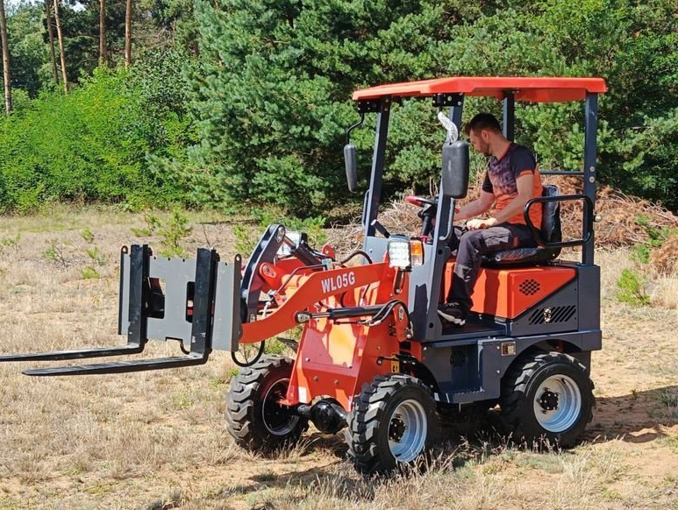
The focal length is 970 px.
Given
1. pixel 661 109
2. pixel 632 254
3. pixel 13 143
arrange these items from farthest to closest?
pixel 13 143
pixel 661 109
pixel 632 254

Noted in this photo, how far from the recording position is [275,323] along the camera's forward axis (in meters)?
6.28

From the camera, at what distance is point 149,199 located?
3059 cm

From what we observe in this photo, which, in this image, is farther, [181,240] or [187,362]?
[181,240]

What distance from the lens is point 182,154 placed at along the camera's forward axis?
29260 mm

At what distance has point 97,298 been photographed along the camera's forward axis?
13821 millimetres

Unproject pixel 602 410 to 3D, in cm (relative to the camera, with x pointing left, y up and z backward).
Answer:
(-230, -136, -839)

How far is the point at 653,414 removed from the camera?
8178 millimetres

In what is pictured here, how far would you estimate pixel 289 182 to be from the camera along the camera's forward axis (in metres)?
23.6

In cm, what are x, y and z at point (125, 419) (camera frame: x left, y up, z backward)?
(177, -137, -807)

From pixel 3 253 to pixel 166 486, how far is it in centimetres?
1368

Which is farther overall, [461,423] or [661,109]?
[661,109]

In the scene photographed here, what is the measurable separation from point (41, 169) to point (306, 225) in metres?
18.1

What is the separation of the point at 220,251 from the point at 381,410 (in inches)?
526

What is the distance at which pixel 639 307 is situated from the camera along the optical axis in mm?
12449

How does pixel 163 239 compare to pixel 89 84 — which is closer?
pixel 163 239

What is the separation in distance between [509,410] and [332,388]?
130cm

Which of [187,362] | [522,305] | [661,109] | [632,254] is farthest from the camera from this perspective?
[661,109]

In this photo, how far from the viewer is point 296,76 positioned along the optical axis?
23.3m

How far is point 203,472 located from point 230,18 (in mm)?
19184

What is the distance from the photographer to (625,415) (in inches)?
322

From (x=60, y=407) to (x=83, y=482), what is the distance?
6.04 feet

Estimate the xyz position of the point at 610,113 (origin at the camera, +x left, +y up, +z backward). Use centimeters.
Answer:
(-567, 296, -2013)
